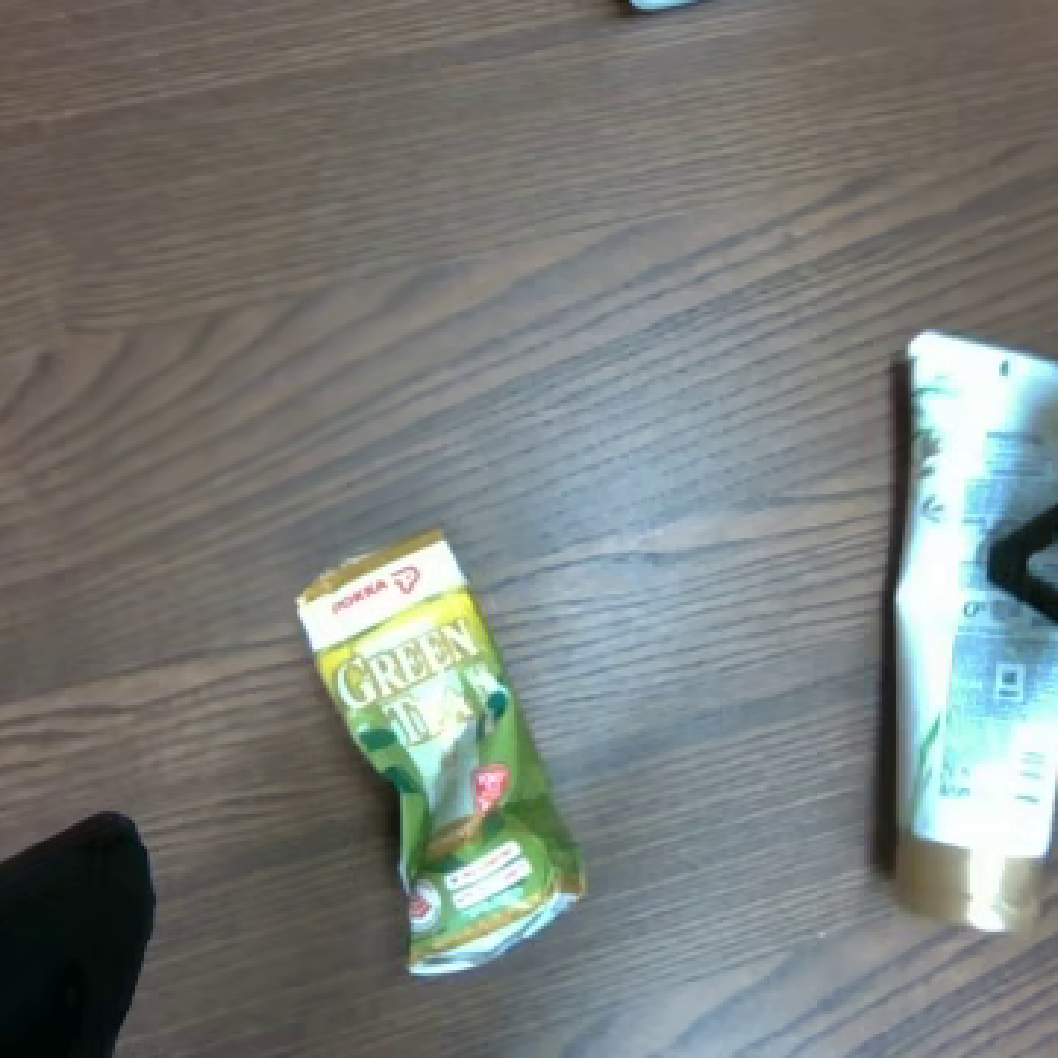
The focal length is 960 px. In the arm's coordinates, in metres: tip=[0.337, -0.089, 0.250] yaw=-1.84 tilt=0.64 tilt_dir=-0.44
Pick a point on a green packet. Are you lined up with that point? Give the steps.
Green packet: at (404, 645)
Where the gripper would land, going straight down: (541, 748)
Offset right in the picture ≈ -0.044 m
Offset up in the picture ≈ 0.032 m
Picture right, in the arm's axes = (cos(yaw), sin(yaw)) = (cos(-1.84), sin(-1.84)) = (-0.266, -0.964)
Picture up, in the arm's axes = (-sin(yaw), cos(yaw)) = (0.964, -0.266)
Move = offset right × picture right + offset up × picture up = -0.044 × (-0.266, -0.964) + 0.032 × (0.964, -0.266) = (0.043, 0.034) m
Target = tip + move = (0.337, -0.089) + (0.043, 0.034) = (0.380, -0.055) m
Distance to move = √(0.043² + 0.034²) = 0.055 m
Lined up (within 0.02 m)? 0.055 ≥ 0.02, so no
